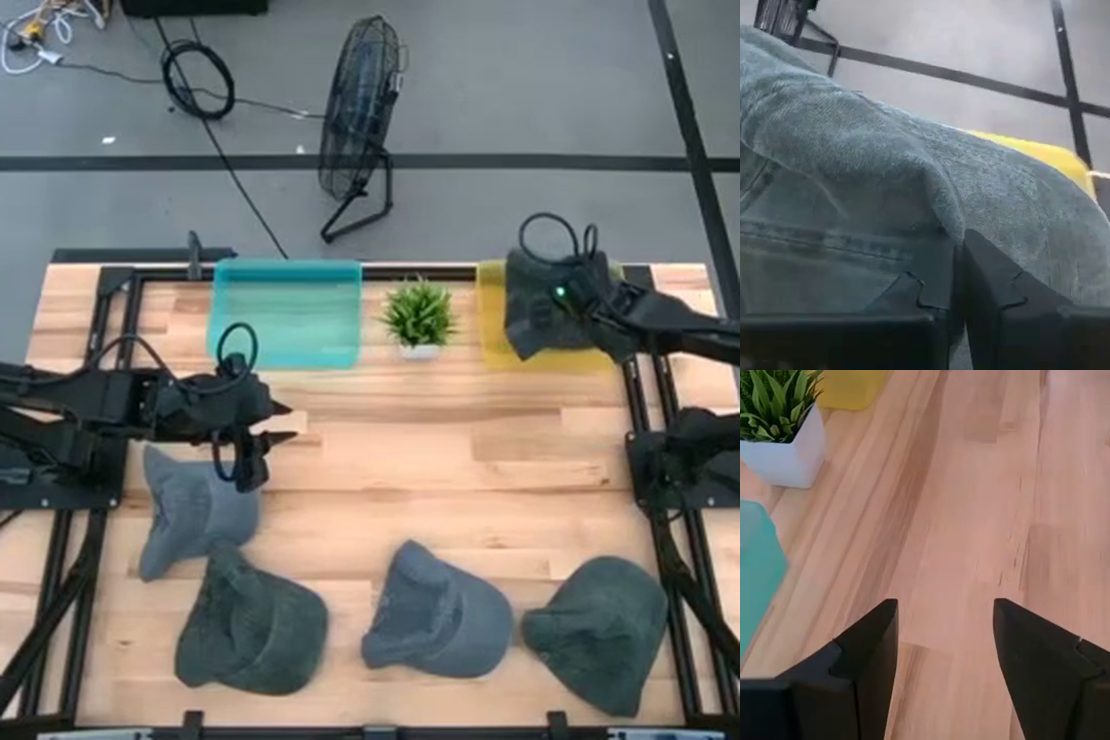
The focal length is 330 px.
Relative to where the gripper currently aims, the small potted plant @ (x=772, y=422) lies 5 inches to the left and 3 inches up.
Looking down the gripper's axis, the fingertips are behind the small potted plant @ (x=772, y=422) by 8 inches.
